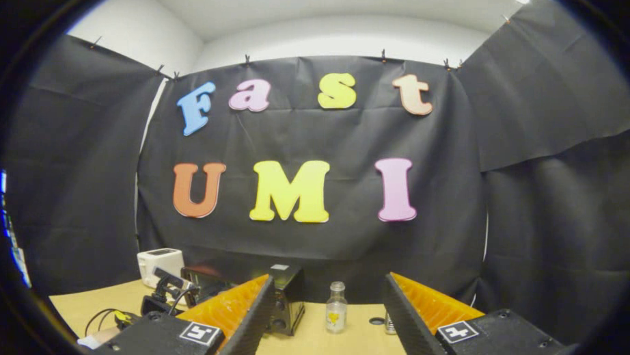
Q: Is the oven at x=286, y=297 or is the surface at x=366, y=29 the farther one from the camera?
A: The surface at x=366, y=29
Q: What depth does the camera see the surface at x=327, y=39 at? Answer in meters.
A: 1.293 m
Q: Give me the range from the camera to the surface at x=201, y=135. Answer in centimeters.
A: 105.9 cm
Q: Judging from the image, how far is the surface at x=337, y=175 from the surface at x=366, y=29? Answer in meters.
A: 1.421 m
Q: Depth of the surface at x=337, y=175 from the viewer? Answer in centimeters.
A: 93.6 cm
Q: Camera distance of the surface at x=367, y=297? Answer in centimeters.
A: 76.7 cm
